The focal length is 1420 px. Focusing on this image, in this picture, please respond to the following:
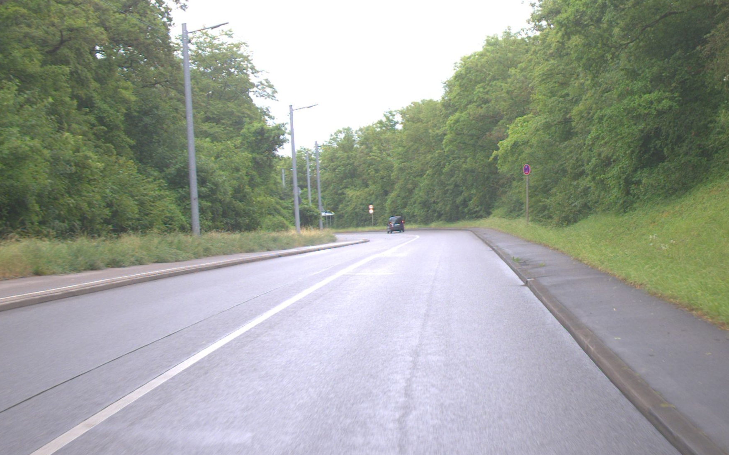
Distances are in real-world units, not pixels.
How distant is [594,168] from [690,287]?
48504 mm

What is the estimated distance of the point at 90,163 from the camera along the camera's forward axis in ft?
157

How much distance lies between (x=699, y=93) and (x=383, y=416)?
40.3 metres

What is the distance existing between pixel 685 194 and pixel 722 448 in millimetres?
37943

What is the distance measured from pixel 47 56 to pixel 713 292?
38.0m

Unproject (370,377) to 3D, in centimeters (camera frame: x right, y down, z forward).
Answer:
(5, 127, 1219)

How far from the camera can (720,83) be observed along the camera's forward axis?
140ft

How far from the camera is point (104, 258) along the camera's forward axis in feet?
115

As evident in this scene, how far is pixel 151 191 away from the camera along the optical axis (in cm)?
5990

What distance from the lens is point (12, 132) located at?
4206 centimetres

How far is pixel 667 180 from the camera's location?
44779mm

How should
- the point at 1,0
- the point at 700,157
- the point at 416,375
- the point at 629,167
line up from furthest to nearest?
the point at 1,0
the point at 629,167
the point at 700,157
the point at 416,375

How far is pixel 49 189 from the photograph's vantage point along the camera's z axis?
133ft

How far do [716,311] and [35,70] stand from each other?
37.8m

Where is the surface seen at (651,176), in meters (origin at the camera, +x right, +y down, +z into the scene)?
(9.99, -1.76, 49.46)

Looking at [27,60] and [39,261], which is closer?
[39,261]

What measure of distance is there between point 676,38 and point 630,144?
12.8 ft

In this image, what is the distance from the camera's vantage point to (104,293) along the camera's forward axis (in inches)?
958

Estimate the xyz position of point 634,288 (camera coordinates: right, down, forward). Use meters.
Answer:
(3.92, 0.88, 20.59)

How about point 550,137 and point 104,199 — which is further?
point 550,137

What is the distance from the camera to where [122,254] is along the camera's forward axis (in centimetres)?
3704

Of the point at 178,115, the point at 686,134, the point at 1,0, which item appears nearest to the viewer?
the point at 686,134

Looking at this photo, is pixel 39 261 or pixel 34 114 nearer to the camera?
pixel 39 261
